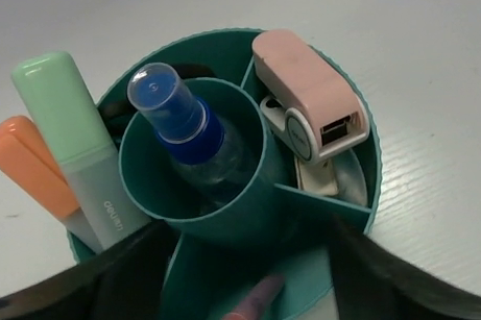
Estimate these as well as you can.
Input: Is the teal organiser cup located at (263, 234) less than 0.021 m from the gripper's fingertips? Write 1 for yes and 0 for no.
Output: 0
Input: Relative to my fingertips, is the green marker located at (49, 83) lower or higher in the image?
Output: Higher
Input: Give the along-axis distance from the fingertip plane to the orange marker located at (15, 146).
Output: 0.033 m
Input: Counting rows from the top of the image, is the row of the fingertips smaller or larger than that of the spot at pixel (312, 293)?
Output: Smaller
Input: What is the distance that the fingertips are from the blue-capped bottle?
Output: 0.031 m
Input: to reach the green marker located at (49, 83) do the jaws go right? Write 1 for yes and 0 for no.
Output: 0
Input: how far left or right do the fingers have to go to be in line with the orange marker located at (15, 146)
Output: Left: 0.094 m
